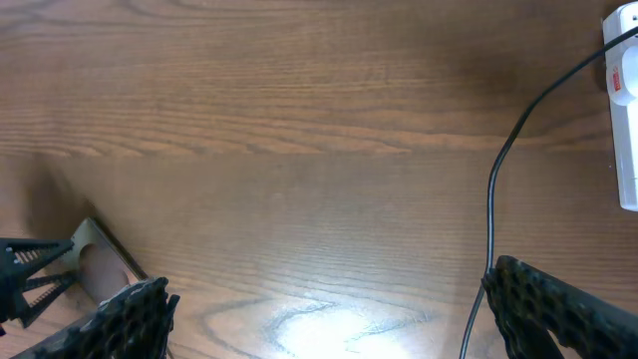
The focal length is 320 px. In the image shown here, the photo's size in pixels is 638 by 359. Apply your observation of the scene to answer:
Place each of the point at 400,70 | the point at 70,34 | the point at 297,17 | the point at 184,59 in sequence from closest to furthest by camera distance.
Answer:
the point at 400,70 → the point at 297,17 → the point at 184,59 → the point at 70,34

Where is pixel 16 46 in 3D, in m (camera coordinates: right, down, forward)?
(-0.522, -0.229, 0.560)

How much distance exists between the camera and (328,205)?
39.4 cm

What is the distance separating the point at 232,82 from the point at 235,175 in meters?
0.130

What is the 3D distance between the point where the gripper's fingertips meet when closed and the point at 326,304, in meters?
0.307

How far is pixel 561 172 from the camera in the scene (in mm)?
337

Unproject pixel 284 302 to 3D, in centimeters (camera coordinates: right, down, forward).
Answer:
(-3.8, 15.1, 39.2)

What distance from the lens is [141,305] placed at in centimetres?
8.5

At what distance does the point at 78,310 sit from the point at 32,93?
36.7 centimetres

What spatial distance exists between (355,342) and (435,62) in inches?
13.37

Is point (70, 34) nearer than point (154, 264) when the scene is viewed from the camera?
No

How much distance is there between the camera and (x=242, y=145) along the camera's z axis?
43.2cm

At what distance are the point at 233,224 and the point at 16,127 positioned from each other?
43.7 cm

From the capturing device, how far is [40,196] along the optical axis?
1.659ft

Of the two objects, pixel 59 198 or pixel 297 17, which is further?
pixel 59 198

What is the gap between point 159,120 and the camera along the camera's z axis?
0.469 metres

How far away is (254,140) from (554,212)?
0.353m

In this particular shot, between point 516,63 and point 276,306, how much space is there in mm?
398

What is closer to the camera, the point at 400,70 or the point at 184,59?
the point at 400,70

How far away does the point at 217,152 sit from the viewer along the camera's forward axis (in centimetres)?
43.9

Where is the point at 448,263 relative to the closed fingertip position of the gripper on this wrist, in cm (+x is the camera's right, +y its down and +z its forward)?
(14.5, 5.9, 25.8)

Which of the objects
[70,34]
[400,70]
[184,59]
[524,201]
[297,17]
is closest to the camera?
[524,201]

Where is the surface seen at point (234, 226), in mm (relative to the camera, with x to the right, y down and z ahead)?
(-105, 63, 420)

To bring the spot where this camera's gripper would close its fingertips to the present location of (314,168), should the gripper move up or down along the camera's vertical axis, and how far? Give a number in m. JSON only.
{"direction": "up", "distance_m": 0.047}

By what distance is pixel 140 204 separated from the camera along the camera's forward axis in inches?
18.06

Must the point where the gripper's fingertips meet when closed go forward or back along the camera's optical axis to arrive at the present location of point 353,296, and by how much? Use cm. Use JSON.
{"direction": "forward", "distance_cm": 27.8}

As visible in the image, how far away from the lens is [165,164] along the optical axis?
457mm
